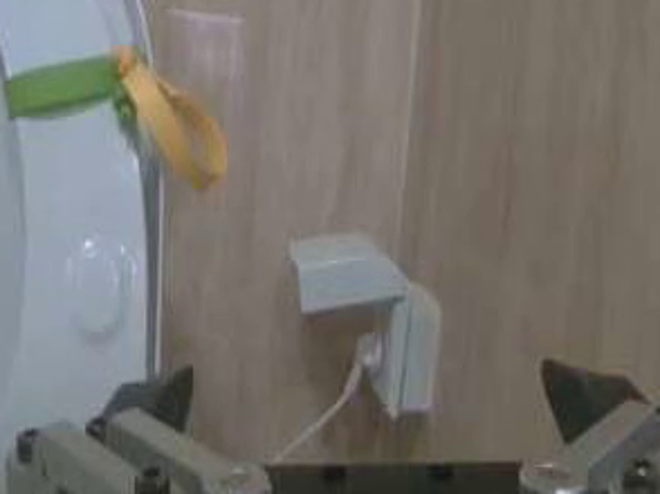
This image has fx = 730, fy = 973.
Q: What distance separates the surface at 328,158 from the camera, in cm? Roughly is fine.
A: 89 centimetres.
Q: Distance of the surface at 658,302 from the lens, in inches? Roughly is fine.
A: 17 inches.
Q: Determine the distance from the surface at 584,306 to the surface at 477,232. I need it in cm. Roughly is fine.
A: 19 centimetres.
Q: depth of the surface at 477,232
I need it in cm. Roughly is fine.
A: 70 centimetres.
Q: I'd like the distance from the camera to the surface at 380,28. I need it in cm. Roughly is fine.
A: 87 centimetres.
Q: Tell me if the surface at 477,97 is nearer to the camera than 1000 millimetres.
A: Yes.
